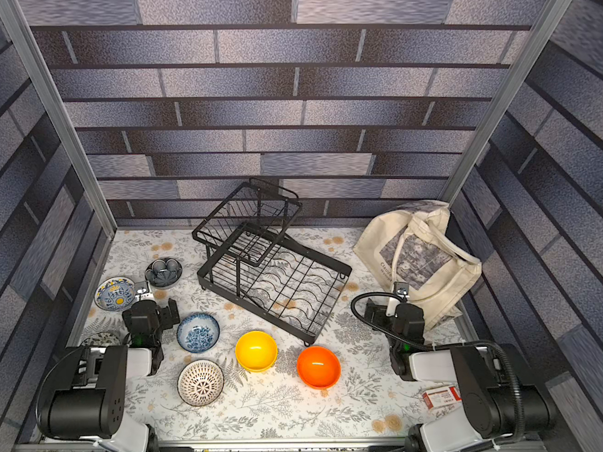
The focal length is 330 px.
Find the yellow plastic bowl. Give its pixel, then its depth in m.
(255, 351), 0.910 m
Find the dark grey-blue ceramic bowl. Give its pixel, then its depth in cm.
(161, 272), 108.2 cm
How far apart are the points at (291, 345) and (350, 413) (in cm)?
22.4
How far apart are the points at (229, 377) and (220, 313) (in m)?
0.200
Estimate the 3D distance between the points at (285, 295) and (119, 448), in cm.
60.9
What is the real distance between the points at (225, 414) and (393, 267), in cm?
62.8
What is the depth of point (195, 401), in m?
0.824
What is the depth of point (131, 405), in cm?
84.2
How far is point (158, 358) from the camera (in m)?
0.727
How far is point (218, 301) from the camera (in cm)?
103.8
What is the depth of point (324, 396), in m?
0.858
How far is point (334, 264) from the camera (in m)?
1.066
